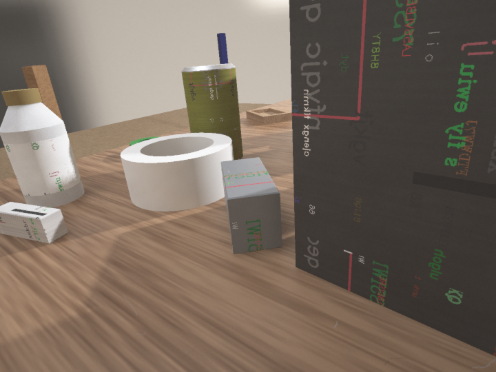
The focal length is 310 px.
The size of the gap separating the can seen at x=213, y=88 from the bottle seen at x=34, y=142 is 13.6 cm.
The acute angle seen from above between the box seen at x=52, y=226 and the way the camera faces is 66 degrees.
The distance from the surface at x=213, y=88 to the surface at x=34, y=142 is 19.0 cm.
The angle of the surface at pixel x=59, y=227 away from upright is 0 degrees.
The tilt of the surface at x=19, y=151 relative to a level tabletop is 90 degrees.
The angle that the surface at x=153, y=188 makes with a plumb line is 0 degrees.
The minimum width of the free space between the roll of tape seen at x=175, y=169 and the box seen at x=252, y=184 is 1.5 cm.
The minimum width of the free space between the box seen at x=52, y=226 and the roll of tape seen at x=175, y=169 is 6.4 cm.
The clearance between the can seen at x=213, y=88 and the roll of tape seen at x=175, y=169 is 0.6 cm.
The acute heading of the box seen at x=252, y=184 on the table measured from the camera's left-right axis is 82 degrees.
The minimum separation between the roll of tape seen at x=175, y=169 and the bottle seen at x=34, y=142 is 5.8 cm.
